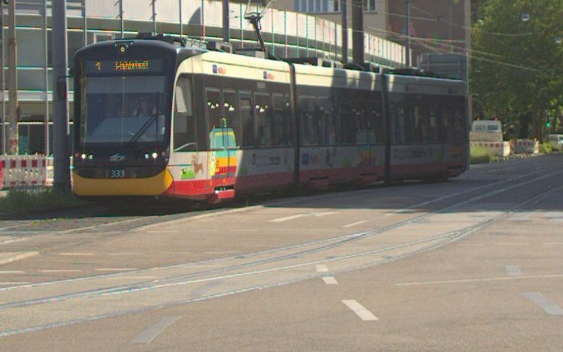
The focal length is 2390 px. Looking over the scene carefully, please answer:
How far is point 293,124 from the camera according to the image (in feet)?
182

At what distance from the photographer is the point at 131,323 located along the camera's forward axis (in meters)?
18.6

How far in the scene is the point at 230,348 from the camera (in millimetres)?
15956

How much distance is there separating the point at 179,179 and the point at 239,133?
327cm

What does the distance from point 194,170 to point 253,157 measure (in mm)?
4392

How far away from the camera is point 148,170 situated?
46322 millimetres

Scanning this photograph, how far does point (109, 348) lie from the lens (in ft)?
52.5

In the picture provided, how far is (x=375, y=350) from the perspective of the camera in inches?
628

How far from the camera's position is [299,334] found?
16.8 metres

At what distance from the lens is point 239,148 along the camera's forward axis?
49.0 meters

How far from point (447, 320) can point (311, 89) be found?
40857 millimetres

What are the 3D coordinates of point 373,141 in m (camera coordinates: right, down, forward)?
(2.48, -0.91, 64.78)

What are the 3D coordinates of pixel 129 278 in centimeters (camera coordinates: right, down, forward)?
(-158, 105, 2476)

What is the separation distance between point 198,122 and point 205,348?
102 ft

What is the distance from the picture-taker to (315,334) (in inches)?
660

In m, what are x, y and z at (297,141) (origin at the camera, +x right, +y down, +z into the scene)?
(0.37, -0.79, 55.70)

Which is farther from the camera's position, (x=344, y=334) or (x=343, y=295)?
(x=343, y=295)

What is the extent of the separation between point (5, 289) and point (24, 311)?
9.64 feet

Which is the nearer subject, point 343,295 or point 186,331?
point 186,331

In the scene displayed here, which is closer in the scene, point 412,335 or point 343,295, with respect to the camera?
point 412,335

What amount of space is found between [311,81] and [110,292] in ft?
120
